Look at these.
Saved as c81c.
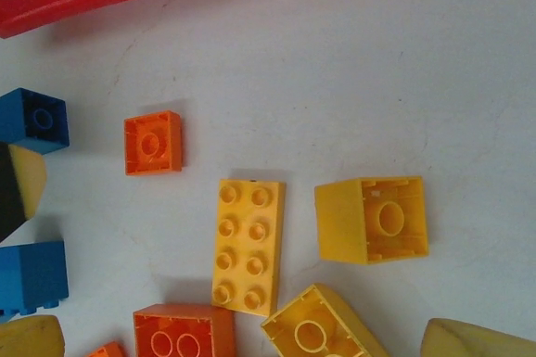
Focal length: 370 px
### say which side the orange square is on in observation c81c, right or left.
left

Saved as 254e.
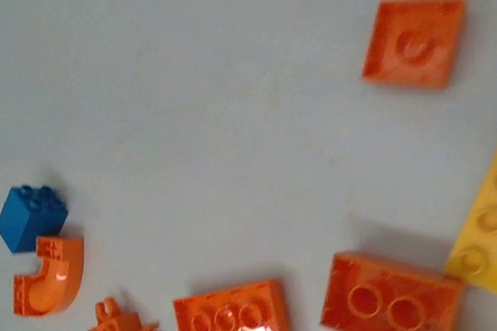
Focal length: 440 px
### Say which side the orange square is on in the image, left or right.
right

